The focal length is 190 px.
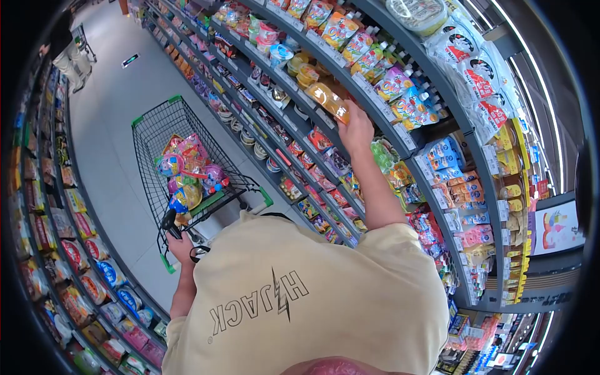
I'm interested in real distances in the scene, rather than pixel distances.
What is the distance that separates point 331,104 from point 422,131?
0.40 meters

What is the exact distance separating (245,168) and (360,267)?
1.62 metres

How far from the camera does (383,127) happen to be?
1.903 feet

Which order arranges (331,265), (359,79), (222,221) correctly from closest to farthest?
(331,265)
(359,79)
(222,221)

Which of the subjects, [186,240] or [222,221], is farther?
[222,221]

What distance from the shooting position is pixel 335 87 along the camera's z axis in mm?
763

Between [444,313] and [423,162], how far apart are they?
530 mm

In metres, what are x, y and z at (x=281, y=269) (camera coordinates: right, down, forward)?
(-0.028, 0.129, 0.289)

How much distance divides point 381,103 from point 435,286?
534mm

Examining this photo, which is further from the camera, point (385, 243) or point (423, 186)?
point (423, 186)

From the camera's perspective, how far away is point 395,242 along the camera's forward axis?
34.7 centimetres

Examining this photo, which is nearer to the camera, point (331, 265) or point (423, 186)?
point (331, 265)

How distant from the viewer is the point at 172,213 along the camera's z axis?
0.60 meters

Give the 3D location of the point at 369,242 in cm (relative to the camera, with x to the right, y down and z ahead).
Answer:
(14.8, 11.2, 37.6)

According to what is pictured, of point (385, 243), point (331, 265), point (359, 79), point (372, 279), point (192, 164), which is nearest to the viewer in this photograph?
point (372, 279)

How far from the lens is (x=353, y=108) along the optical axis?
0.49 meters

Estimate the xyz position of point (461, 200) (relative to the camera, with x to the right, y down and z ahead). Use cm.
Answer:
(61.0, 4.6, 52.9)

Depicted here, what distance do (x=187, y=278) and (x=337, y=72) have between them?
814 mm

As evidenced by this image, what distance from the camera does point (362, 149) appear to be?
49.2cm

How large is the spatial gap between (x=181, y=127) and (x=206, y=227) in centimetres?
81.6

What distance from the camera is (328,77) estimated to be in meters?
0.76

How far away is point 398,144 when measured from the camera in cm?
58.1

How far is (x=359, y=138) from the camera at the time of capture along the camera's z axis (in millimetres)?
494
